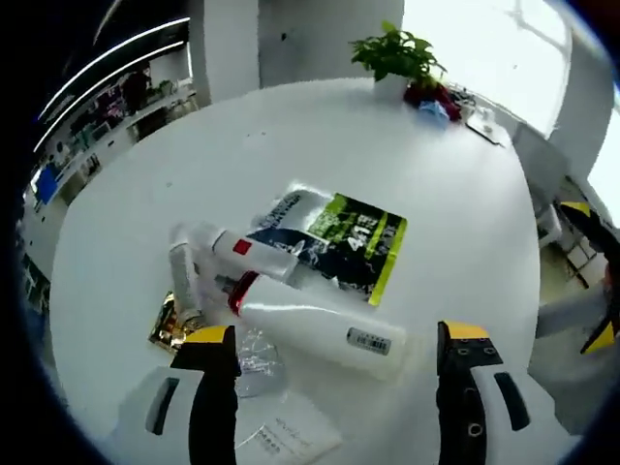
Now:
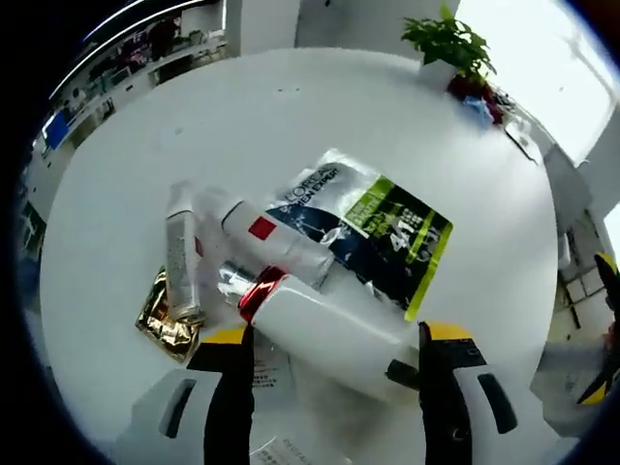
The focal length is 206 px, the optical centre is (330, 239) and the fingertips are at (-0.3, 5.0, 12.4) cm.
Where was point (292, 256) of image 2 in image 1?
[267, 264]
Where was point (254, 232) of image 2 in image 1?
[236, 250]
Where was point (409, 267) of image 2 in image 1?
[369, 262]
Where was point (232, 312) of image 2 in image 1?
[226, 313]
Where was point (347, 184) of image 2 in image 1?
[308, 206]
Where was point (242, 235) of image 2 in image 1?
[228, 255]
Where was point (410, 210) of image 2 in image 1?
[364, 216]
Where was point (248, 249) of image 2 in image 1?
[233, 264]
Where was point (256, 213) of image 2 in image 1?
[237, 237]
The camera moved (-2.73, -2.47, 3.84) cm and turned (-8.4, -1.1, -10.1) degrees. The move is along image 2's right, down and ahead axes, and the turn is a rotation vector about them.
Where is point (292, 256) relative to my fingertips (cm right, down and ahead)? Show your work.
In image 1: (267, 264)
Lens distortion: small
Corrected for the turn = (267, 264) rotated by (8.4, 1.1, 10.1) degrees = (271, 223)
Shift in y = 223 - 256 = -33 px
Pixels from centre = 223 - 239 = -16 px
Depth = (focal length * move down - pixels from centre * move ahead) / shift = (206 * (-2.47) - (-16) * 3.84) / (-33) = (-508.82 - (-61.44)) / (-33) = -447.38 / (-33) = 13.6 cm
Right of the camera = (x - centre x) * depth / focal length = (292 - 330) * 13.6 / 206 = -2.5 cm
Down from the camera = (y - centre y) * depth / focal length = (256 - 239) * 13.6 / 206 = 1.1 cm
From the fingertips = (right, down, depth) - fingertips = (-2.5, 1.1, 13.6) - (-0.3, 5.0, 12.4) = (-2.2, -3.9, 1.2) cm
Between the fingers? no
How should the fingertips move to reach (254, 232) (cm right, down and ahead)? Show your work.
In image 1: (236, 250)
Lens distortion: small
Corrected for the turn = (236, 250) rotated by (8.4, 1.1, 10.1) degrees = (242, 204)
Shift in y = 204 - 232 = -28 px
Pixels from centre = 204 - 239 = -35 px
Depth = (focal length * move down - pixels from centre * move ahead) / shift = (206 * (-2.47) - (-35) * 3.84) / (-28) = (-508.82 - (-134.4)) / (-28) = -374.42 / (-28) = 13.4 cm
Right of the camera ~ -5.2 cm
Down from the camera ~ -0.5 cm
From the fingertips = (right, down, depth) - fingertips = (-5.2, -0.5, 13.4) - (-0.3, 5.0, 12.4) = (-4.9, -5.5, 1.0) cm
Between the fingers? no
